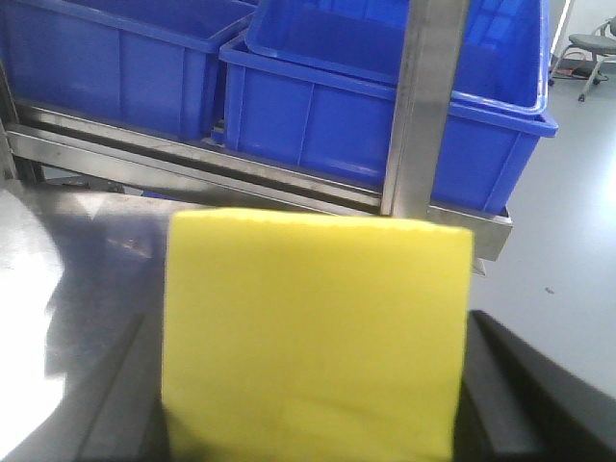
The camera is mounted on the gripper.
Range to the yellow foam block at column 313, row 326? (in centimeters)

From where the picture was taken, the yellow foam block at column 313, row 326 is about 8.4 centimetres away.

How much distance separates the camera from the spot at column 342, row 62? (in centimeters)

The range from the camera to the spot at column 342, row 62 is 89.3 centimetres.

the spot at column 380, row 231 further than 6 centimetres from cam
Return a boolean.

True

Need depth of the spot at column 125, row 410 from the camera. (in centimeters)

From the viewpoint of this photo, the spot at column 125, row 410 is 8.1 centimetres away.

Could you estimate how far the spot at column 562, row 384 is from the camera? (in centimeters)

The distance between the lens and the spot at column 562, row 384 is 8.0 centimetres.

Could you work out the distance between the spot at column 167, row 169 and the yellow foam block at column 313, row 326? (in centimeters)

The spot at column 167, row 169 and the yellow foam block at column 313, row 326 sit about 65.6 centimetres from each other.

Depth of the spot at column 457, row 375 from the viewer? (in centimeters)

The spot at column 457, row 375 lies at roughly 8.7 centimetres from the camera.

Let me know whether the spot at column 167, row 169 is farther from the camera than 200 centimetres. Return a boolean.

False

